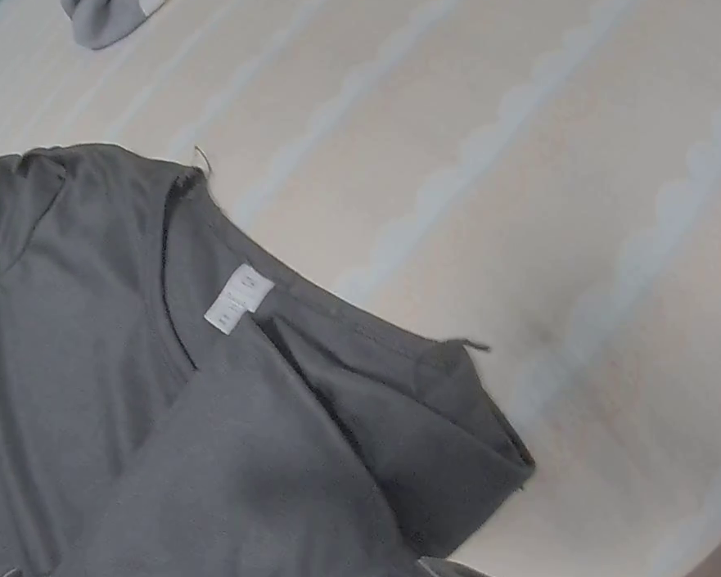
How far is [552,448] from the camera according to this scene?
0.14 m

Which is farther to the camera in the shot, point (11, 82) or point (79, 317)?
point (11, 82)

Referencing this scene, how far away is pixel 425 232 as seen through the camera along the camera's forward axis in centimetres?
18.3

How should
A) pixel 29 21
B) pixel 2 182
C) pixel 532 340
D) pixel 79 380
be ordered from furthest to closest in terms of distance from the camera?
pixel 29 21, pixel 2 182, pixel 79 380, pixel 532 340

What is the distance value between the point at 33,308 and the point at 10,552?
16.6 centimetres

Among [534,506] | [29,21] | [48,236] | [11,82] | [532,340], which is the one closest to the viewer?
[534,506]

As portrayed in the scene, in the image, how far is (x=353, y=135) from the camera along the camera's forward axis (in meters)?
0.21

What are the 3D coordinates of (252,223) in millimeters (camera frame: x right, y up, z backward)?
(-52, 34, -210)

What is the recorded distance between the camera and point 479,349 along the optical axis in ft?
0.52

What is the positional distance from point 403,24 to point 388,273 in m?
0.15

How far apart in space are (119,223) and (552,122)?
234mm

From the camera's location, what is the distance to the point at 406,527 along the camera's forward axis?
0.444ft

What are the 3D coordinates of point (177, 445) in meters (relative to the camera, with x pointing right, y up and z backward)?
(-0.076, -0.067, -0.161)

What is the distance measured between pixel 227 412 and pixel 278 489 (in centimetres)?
3.9

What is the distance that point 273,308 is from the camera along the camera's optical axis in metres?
0.18

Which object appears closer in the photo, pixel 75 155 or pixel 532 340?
pixel 532 340

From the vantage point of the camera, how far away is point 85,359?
20.1 centimetres

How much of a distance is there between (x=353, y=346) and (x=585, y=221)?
10.3 centimetres

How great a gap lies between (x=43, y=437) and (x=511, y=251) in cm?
25.9

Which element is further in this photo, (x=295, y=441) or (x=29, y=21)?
(x=29, y=21)

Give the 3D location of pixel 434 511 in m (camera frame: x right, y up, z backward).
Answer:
(0.029, -0.072, -0.136)

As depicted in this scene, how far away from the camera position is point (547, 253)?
0.17 metres

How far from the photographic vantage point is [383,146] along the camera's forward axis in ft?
0.67
